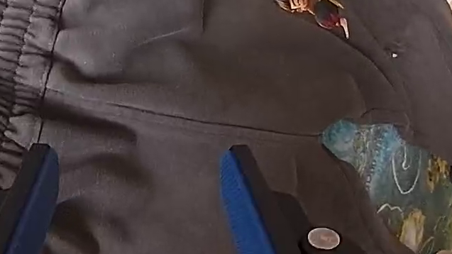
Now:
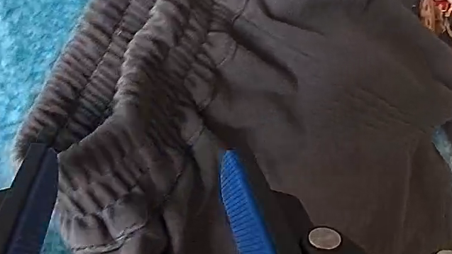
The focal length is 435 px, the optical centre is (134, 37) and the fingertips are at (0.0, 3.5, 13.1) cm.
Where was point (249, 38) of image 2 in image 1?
[62, 108]
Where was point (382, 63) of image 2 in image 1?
[239, 81]
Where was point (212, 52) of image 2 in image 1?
[16, 137]
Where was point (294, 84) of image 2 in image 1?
[127, 137]
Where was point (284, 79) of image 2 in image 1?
[112, 136]
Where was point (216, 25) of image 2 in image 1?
[19, 107]
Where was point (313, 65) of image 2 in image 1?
[148, 111]
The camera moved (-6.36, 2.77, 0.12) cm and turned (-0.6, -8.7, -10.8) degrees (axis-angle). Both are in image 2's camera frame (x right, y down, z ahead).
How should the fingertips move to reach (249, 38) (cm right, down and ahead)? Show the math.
In image 1: (62, 108)
Lens distortion: small
Without the rotation = (62, 108) rotated by (0.6, 8.7, 10.8) degrees = (117, 94)
Shift in x = 117 - 249 = -132 px
Pixels from centre = 117 - 134 = -17 px
Depth = (focal length * move right - pixels from centre * move ahead) / shift = (435 * (-6.36) - (-17) * 0.12) / (-132) = (-2766.6 - (-2.04)) / (-132) = -2764.56 / (-132) = 20.9 cm
Right of the camera ~ 5.7 cm
Down from the camera ~ 0.0 cm
Offset = (right, down, depth) - fingertips = (5.7, 0.0, 20.9) - (0.0, 3.5, 13.1) = (5.7, -3.5, 7.8) cm
Would the fingertips close on that exact spot? no
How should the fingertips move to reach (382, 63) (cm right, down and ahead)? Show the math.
In image 1: (239, 81)
Lens distortion: too large to triangulate
Depth ~ 23.7 cm
Right of the camera ~ 15.3 cm
Down from the camera ~ 1.6 cm
Offset = (right, down, depth) - fingertips = (15.3, 1.6, 23.7) - (0.0, 3.5, 13.1) = (15.3, -1.9, 10.6) cm
Would the fingertips close on that exact spot? no
